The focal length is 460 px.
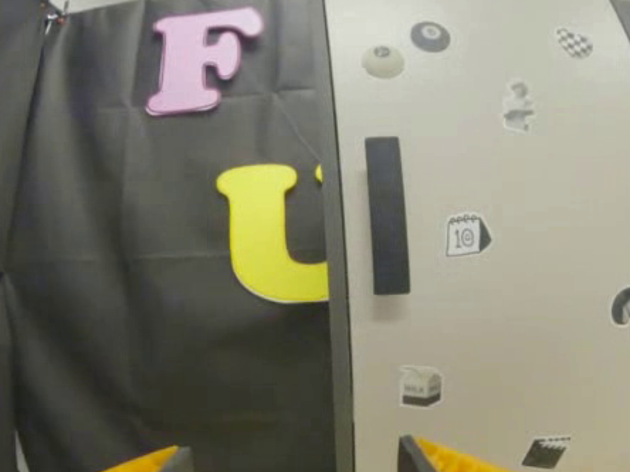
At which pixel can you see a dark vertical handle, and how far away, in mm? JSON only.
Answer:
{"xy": [388, 216], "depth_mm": 395}

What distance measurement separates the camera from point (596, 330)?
37.9cm

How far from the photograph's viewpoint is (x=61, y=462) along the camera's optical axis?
858mm

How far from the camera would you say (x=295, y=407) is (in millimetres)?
884

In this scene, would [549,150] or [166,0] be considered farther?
[166,0]

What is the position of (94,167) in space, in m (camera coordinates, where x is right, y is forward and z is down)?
(-0.525, 0.978, -0.182)

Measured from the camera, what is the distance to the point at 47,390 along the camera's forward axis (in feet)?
2.825

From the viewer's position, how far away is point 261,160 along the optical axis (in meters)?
0.978

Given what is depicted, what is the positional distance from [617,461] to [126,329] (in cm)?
93.8

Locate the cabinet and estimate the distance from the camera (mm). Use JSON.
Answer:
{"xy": [511, 244], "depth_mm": 398}

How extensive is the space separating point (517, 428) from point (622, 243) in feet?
0.766

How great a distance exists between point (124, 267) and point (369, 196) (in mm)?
729

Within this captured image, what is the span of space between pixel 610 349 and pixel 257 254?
693 millimetres

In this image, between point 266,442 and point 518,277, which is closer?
point 518,277

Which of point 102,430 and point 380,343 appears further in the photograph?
point 102,430

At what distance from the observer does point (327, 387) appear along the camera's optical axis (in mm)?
885

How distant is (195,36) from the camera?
41.95 inches

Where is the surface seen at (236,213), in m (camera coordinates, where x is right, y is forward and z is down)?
(-0.166, 0.944, -0.054)

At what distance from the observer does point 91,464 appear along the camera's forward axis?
2.840ft
